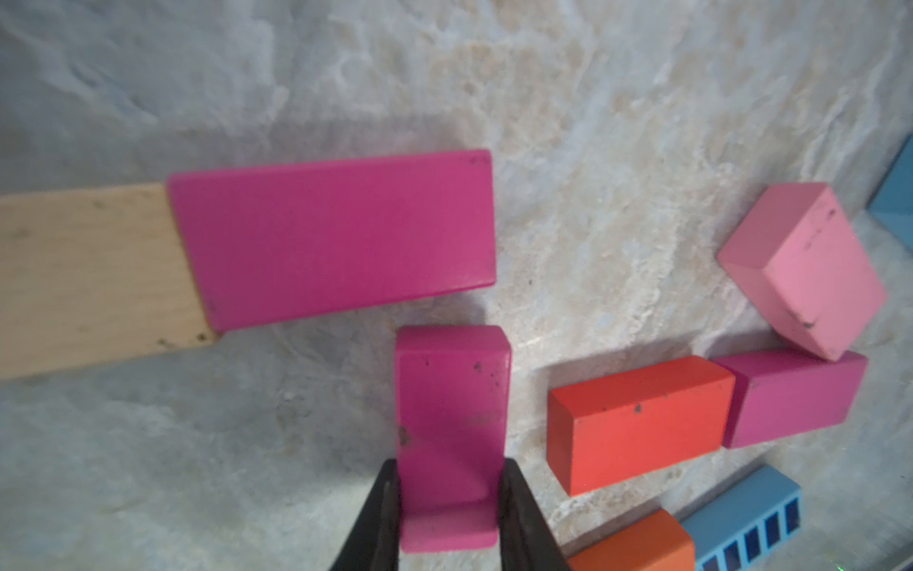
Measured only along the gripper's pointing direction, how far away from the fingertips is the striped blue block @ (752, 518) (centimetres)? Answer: 2 cm
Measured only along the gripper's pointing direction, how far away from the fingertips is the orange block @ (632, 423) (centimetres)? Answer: 1 cm
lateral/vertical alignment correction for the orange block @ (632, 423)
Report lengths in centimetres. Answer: Right 6 cm, up 1 cm
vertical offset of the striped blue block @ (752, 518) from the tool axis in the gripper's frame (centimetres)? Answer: Down 6 cm
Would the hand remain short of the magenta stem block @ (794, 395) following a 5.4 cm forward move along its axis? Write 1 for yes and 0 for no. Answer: 0
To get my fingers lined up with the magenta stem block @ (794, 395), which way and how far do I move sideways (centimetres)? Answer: Right 12 cm
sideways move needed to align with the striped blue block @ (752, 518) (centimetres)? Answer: Right 13 cm
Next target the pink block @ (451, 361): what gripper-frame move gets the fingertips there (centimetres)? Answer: Right 0 cm, up 4 cm, back 0 cm
